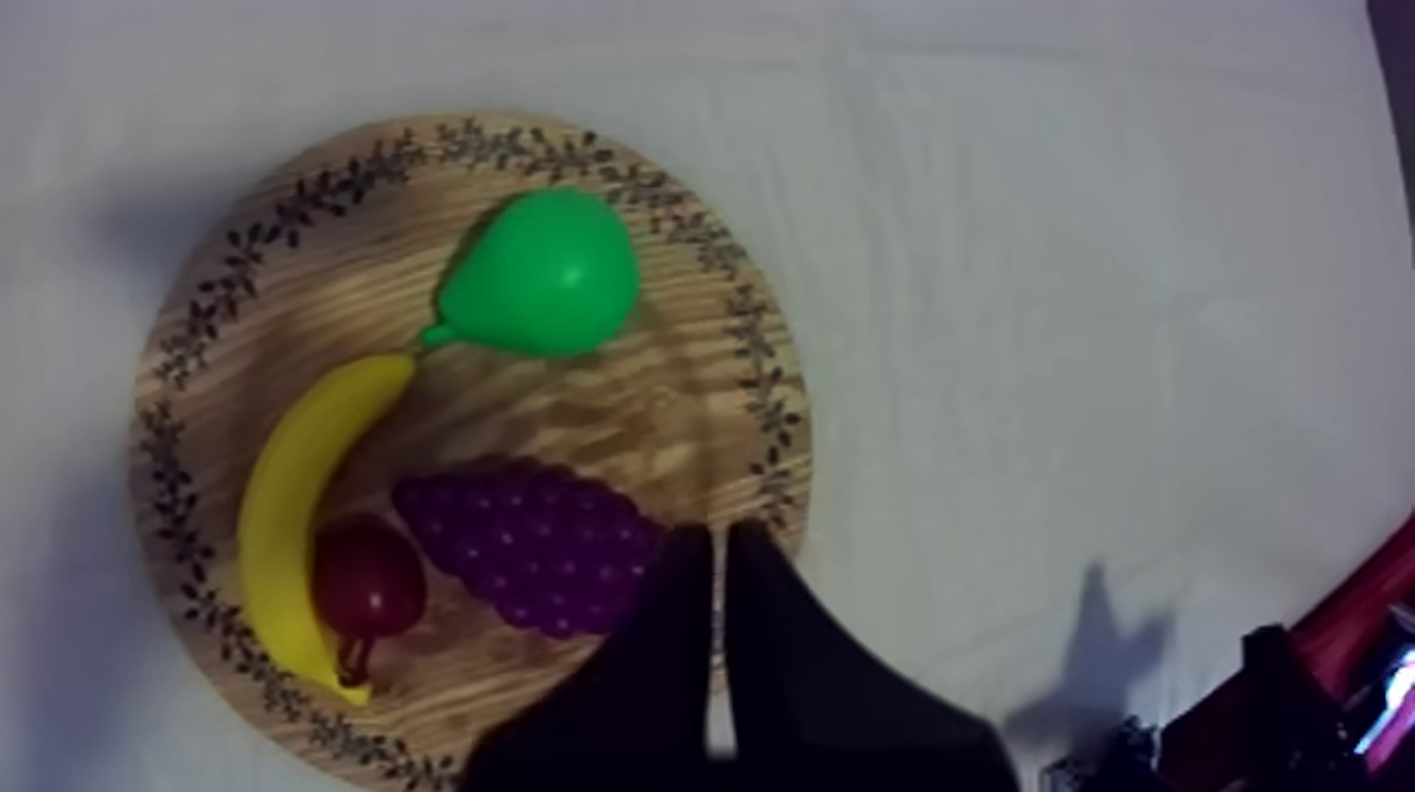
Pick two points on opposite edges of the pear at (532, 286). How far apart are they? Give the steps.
Physical size ≈ 7.0 cm
Endpoints: (526, 352), (542, 191)
Apparent size = √((542 - 526)² + (352 - 191)²) = 162 px
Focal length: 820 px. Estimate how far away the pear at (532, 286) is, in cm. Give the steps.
Depth = focal length · physical size / apparent size = 820 · 7.0 / 162 = 35.4 cm
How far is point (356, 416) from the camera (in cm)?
32.5
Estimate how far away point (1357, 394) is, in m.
0.665
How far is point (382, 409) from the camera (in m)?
0.338
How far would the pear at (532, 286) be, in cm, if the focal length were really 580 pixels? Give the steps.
Depth = focal length · physical size / apparent size = 580 · 7.0 / 162 = 25.1 cm
